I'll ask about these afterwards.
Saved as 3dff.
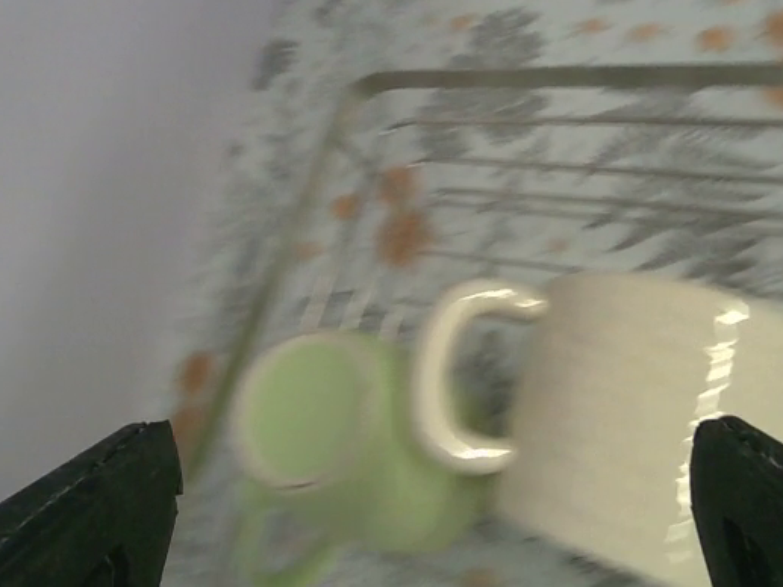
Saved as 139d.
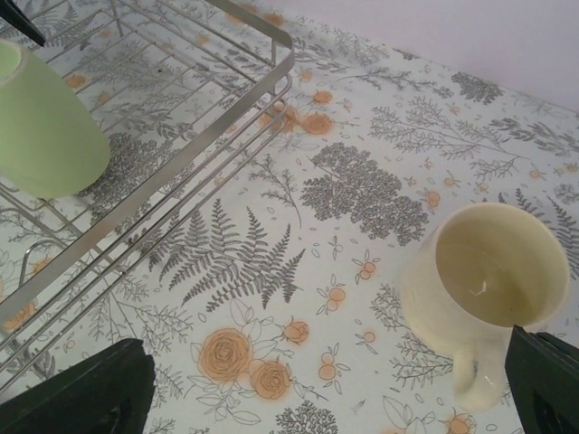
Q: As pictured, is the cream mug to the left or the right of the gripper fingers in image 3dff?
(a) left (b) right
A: b
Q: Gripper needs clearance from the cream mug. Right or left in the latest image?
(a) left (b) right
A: a
